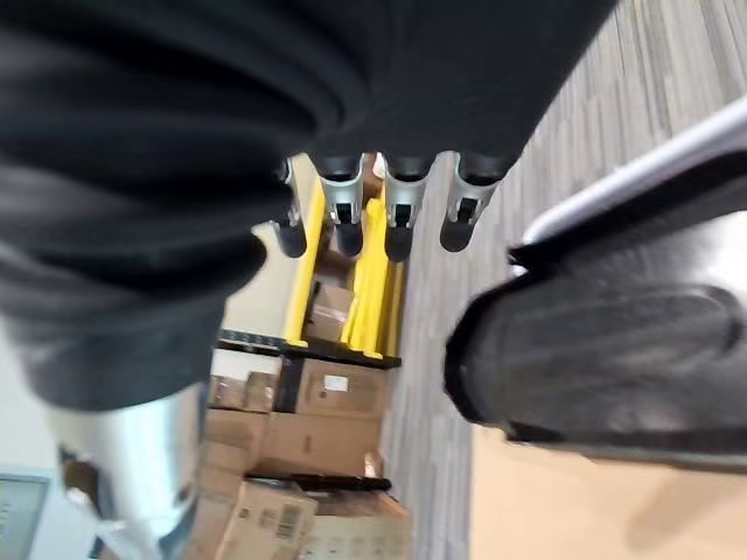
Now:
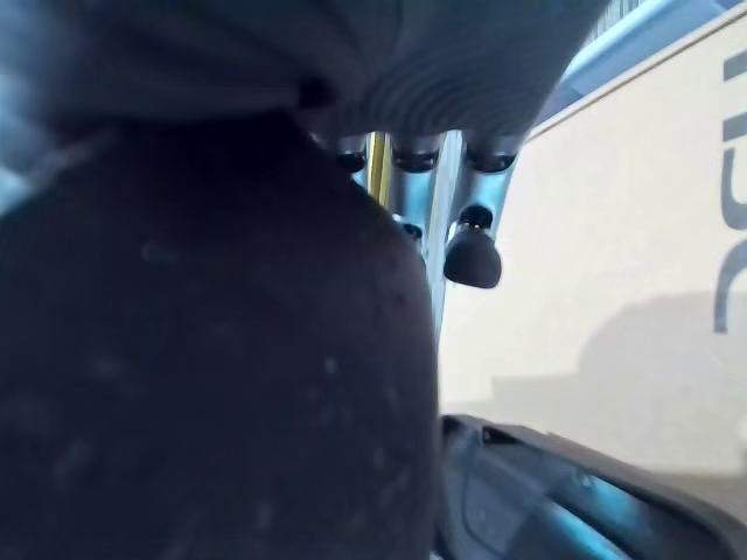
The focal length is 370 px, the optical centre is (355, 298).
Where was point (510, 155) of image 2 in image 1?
on the gripper
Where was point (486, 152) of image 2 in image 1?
on the gripper
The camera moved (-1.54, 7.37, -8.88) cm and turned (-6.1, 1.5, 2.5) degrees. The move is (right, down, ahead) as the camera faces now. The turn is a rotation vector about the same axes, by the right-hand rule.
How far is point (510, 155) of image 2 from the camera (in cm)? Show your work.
Same point in image 1: it moves with the camera, so can't triangulate
Estimated depth ≈ 9.7 cm
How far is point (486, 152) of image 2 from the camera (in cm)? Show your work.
Same point in image 1: it moves with the camera, so can't triangulate
Estimated depth ≈ 9.4 cm
